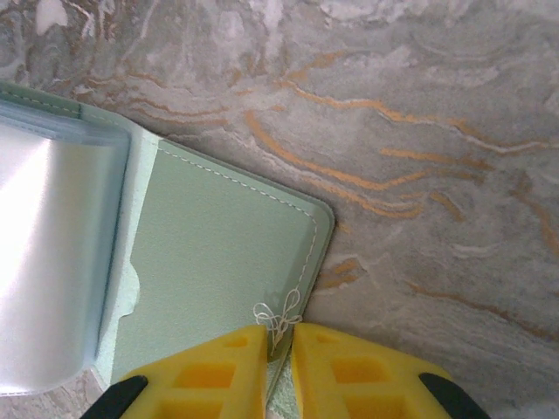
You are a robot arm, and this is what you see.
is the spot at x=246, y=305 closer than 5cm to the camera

no

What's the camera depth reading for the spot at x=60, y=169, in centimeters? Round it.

10cm

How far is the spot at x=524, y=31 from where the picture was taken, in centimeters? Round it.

6cm

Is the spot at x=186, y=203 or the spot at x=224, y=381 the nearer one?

the spot at x=224, y=381

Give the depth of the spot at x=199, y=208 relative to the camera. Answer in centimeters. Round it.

10cm

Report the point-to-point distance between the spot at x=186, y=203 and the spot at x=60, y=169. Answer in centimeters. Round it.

4cm

